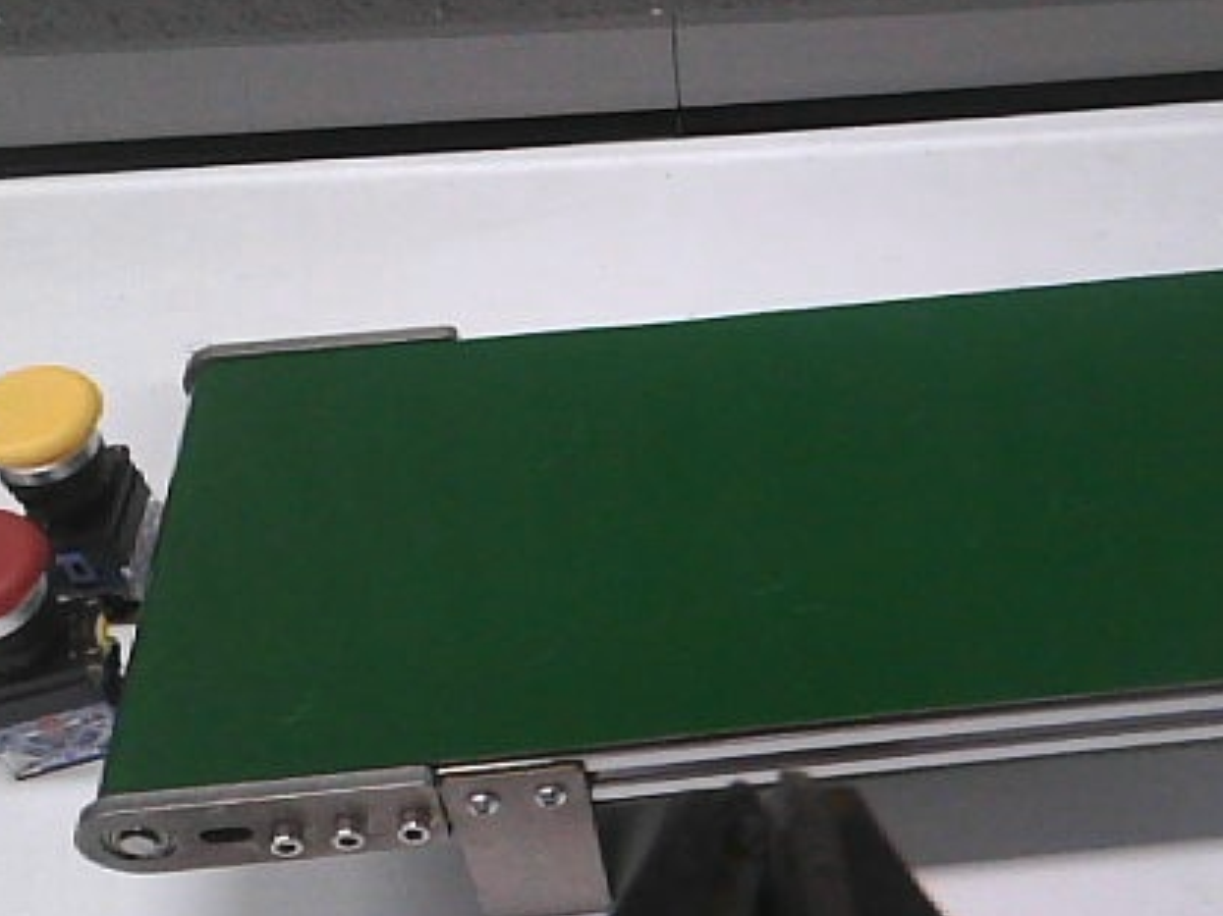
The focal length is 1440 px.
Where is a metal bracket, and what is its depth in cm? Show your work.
Pixel: (520, 823)
Edges: (458, 847), (595, 832)
Apparent size = sqrt((595 - 458)**2 + (847 - 832)**2) = 138 px
Actual size ~ 3.3 cm
Distance from the camera = focal length * actual size / apparent size = 1440 * 3.3 / 138 = 34.4 cm
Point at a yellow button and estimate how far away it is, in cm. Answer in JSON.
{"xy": [30, 419], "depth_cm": 40.2}
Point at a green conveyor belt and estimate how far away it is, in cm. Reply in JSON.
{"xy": [605, 537], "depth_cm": 37.6}
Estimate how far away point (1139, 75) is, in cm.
62.0
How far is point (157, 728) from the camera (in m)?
0.339
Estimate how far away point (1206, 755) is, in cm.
41.1
